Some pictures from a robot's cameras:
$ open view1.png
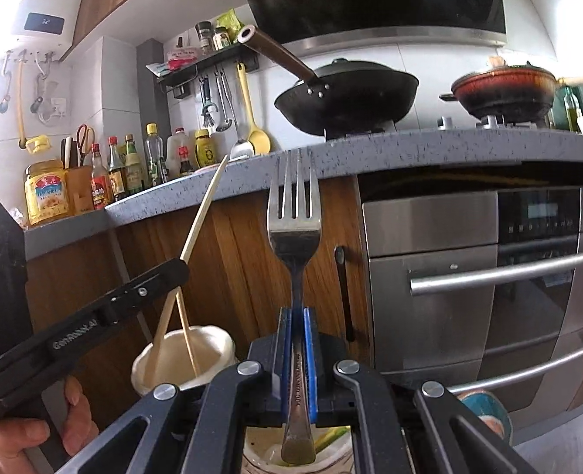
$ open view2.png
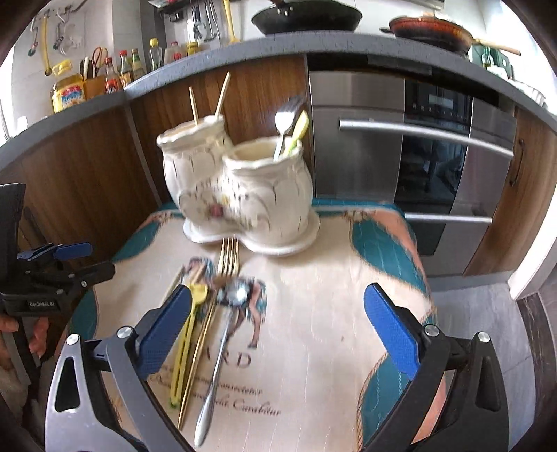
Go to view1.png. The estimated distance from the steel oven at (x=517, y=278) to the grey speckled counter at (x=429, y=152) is 208 millimetres.
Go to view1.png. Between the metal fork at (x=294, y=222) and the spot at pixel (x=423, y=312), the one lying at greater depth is the spot at pixel (x=423, y=312).
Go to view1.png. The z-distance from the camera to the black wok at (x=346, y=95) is 470 millimetres.
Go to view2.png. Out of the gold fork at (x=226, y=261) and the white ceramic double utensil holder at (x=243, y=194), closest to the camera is the white ceramic double utensil holder.
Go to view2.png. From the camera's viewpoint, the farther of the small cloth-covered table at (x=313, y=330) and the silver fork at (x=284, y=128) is the silver fork.
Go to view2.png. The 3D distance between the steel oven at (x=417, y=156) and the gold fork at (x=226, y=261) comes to 452 millimetres.
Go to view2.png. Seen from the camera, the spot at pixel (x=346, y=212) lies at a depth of 292 millimetres.
